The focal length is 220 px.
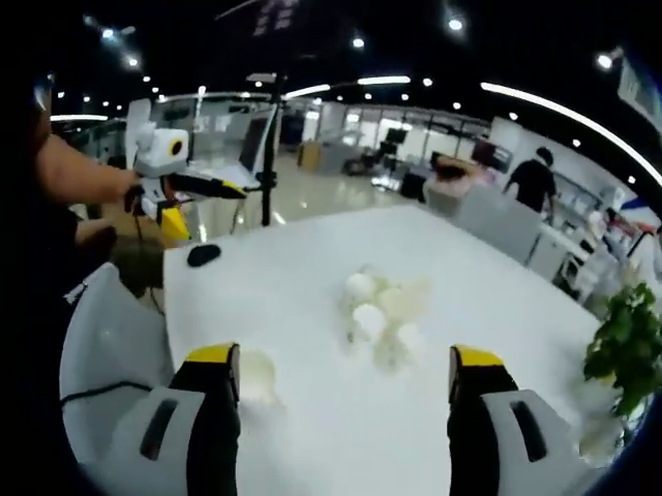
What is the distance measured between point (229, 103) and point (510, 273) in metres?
6.285

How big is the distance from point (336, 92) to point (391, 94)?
1411 mm

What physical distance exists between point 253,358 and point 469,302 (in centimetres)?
51.8

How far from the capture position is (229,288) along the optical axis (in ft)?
1.401

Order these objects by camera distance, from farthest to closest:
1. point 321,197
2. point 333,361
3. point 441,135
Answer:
point 441,135
point 321,197
point 333,361

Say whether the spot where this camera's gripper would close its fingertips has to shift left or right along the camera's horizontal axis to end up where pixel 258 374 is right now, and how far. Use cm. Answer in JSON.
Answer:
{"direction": "left", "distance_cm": 13.8}

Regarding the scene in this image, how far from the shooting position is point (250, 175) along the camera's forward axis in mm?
592

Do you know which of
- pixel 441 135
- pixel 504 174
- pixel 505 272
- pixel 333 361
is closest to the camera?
pixel 333 361

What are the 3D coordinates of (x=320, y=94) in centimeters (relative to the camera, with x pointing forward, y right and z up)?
(457.8, -55.6, 404.1)

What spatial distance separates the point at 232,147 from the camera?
15.460 ft

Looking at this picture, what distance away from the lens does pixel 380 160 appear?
475.1 centimetres

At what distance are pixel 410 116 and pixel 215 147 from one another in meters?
4.989

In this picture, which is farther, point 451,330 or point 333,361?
point 451,330

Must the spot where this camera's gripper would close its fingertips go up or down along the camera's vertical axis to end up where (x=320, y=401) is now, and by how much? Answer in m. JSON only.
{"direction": "down", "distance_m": 0.159}

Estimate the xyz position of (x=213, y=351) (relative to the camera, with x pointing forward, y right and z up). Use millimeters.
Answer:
(90, -66, -52)

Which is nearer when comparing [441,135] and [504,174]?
[504,174]

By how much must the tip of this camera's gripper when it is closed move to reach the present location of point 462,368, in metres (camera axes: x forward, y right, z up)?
(-0.047, 0.045, 0.001)

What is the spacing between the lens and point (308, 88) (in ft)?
14.494

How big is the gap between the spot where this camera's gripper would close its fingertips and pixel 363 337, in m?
0.192

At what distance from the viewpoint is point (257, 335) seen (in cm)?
34.2

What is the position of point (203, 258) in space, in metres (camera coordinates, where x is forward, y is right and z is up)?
(0.479, -0.352, -0.019)

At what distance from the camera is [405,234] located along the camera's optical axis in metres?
0.827

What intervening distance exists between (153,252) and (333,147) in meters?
4.646

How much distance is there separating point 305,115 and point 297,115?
0.210 m

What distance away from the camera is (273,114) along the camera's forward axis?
500 millimetres

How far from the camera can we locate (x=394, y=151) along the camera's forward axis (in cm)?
439.5
